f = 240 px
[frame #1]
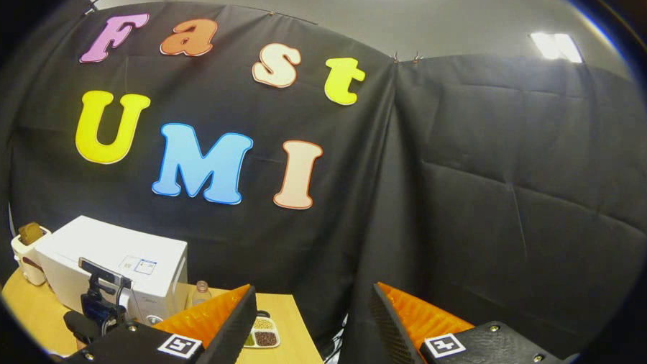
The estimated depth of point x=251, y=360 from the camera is 40.2 cm.
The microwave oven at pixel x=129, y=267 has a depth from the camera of 34.7 cm.
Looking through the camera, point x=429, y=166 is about 76.8 cm away.
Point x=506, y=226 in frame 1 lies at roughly 50.1 cm from the camera.
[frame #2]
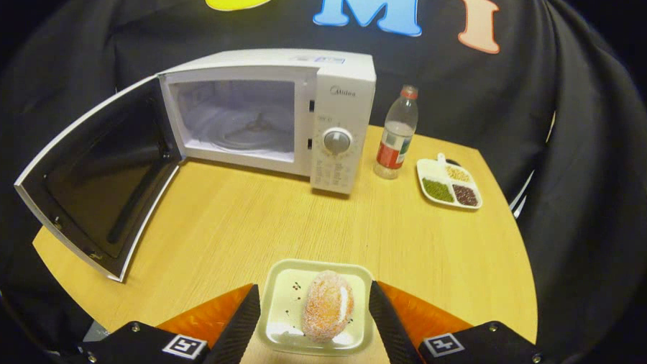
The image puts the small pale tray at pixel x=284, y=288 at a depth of 27.4 cm.
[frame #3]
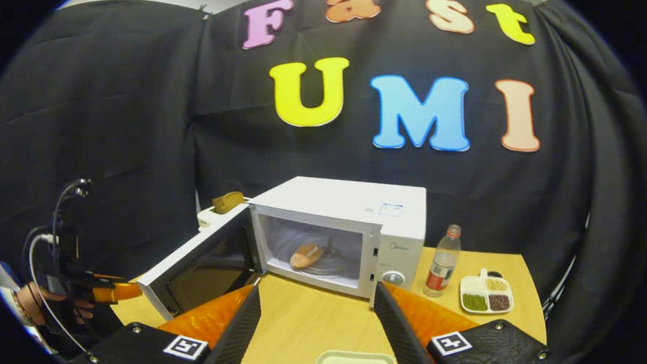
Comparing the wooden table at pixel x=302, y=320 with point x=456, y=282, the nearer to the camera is the wooden table at pixel x=302, y=320.
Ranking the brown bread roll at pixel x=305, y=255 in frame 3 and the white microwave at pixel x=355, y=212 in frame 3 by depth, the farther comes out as the brown bread roll.
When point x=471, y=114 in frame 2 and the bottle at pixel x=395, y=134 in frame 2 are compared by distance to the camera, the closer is the bottle at pixel x=395, y=134 in frame 2.
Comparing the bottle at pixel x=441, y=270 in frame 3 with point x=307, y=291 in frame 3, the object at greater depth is point x=307, y=291 in frame 3.
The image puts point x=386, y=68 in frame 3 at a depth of 69.4 cm.
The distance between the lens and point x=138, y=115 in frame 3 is 77.9 cm.
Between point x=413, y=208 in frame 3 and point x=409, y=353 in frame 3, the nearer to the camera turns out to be point x=409, y=353 in frame 3.
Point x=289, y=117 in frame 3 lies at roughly 85.6 cm from the camera.
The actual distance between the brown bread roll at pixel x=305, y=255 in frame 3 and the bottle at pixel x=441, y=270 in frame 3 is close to 34.2 cm.
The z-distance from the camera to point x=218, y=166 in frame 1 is 73.3 cm.
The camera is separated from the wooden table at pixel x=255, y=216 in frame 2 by 36.6 cm.
